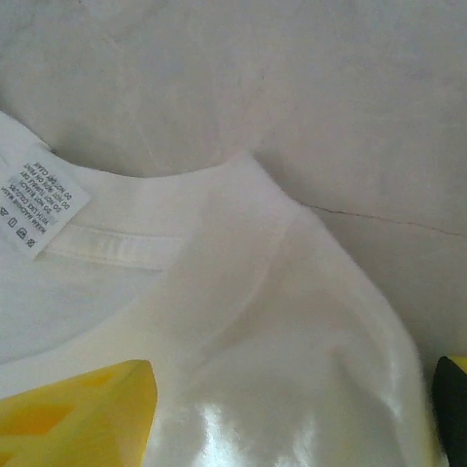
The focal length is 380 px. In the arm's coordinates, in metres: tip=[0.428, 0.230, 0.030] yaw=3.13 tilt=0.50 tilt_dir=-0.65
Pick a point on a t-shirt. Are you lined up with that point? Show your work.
T-shirt: pixel (274, 332)
Where the gripper would land: (296, 377)
Error right in the image ≈ -0.008 m
Error up in the image ≈ 0.009 m
Image right, in the arm's axes = (cos(yaw), sin(yaw)) = (cos(3.13), sin(3.13)) = (-1.000, 0.012)
Image up, in the arm's axes = (-sin(yaw), cos(yaw)) = (-0.012, -1.000)
Move = error right · image right + error up · image up = -0.008 · (-1.000, 0.012) + 0.009 · (-0.012, -1.000) = (0.008, -0.009) m
Target = tip + move = (0.428, 0.230) + (0.008, -0.009) = (0.436, 0.221) m
Distance to move = √(0.008² + (-0.009)²) = 0.012 m
Lined up (within 0.02 m)? 0.012 < 0.02, so yes
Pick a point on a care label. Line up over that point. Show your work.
Care label: pixel (40, 208)
Where the gripper would land: (296, 377)
Error right in the image ≈ -0.098 m
Error up in the image ≈ 0.039 m
Image right, in the arm's axes = (cos(yaw), sin(yaw)) = (cos(3.13), sin(3.13)) = (-1.000, 0.012)
Image up, in the arm's axes = (-sin(yaw), cos(yaw)) = (-0.012, -1.000)
Move = error right · image right + error up · image up = -0.098 · (-1.000, 0.012) + 0.039 · (-0.012, -1.000) = (0.098, -0.040) m
Target = tip + move = (0.428, 0.230) + (0.098, -0.040) = (0.526, 0.190) m
Distance to move = √(0.098² + (-0.040)²) = 0.106 m
Lined up before the move (within 0.02 m)? 0.106 ≥ 0.02, so no
